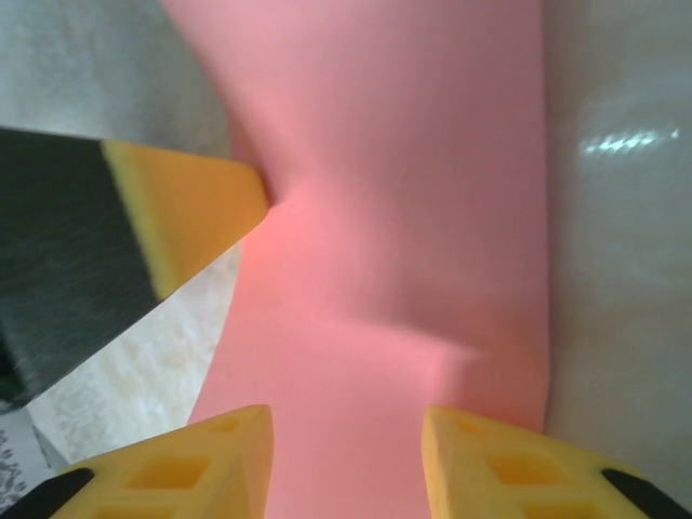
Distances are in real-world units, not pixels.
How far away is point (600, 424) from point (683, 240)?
0.120 ft

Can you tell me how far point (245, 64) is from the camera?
0.360 ft

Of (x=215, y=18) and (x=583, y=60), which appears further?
(x=215, y=18)

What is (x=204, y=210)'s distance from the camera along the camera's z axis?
0.095 meters

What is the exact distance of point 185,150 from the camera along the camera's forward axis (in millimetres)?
139

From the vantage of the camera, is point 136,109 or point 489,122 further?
point 136,109

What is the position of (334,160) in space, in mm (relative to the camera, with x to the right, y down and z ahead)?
(-3, -24, 100)

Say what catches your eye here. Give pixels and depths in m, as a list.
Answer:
- sheet (411, 195): 0.090 m

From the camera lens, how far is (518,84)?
7.0 centimetres

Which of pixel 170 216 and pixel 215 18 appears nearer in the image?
pixel 170 216

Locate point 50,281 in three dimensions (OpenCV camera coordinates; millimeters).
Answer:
(-53, 3, 75)

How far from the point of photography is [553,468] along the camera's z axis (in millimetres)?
66

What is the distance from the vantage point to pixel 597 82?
0.207 feet

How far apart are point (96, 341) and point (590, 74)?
0.095 m

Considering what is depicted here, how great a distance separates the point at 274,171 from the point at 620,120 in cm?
8.0

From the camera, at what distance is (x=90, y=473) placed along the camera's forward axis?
6.3 centimetres

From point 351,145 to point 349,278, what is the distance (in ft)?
0.107

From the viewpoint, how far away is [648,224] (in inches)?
2.53
